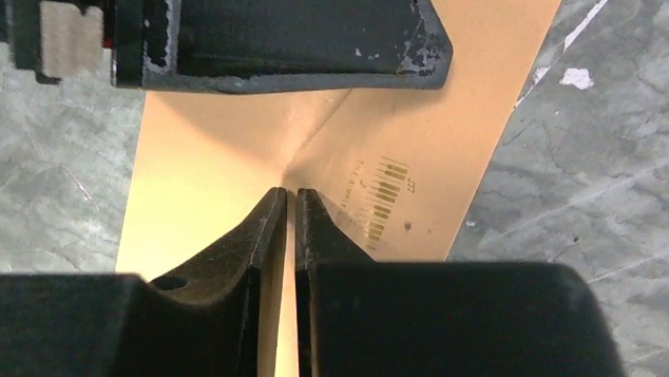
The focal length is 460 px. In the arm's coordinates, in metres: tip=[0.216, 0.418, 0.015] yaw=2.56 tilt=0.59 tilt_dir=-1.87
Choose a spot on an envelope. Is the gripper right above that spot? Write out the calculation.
Envelope: pixel (389, 148)
Spot straight below the gripper: (296, 190)
Error right in the image ≈ 0.030 m
Error up in the image ≈ 0.018 m
Image right, in the arm's axes = (cos(yaw), sin(yaw)) = (cos(2.56), sin(2.56)) = (-0.836, 0.549)
Image up, in the arm's axes = (-sin(yaw), cos(yaw)) = (-0.549, -0.836)
Move = error right × image right + error up × image up = 0.030 × (-0.836, 0.549) + 0.018 × (-0.549, -0.836) = (-0.035, 0.001) m
Target = tip + move = (0.216, 0.418) + (-0.035, 0.001) = (0.181, 0.419) m
Distance to move = √((-0.035)² + 0.001²) = 0.035 m
Lined up (within 0.02 m)? 0.035 ≥ 0.02, so no
